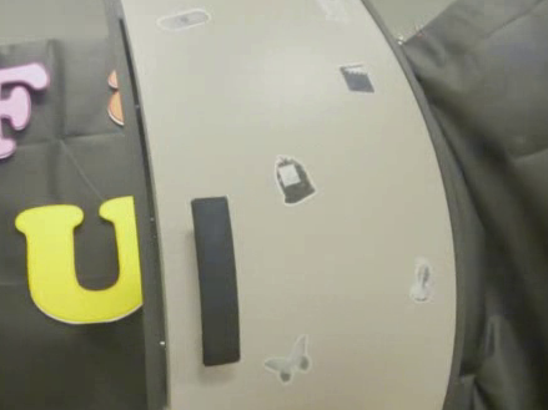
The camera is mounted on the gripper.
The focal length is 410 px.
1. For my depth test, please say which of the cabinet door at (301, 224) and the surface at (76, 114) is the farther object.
surface at (76, 114)
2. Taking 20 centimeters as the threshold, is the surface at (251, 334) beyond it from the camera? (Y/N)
Y
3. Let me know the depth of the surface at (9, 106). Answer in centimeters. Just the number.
91.1
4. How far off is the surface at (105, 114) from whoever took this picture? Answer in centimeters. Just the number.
99.3
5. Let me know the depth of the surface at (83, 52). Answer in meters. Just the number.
1.054
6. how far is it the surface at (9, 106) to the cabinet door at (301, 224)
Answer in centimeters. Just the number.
95.8
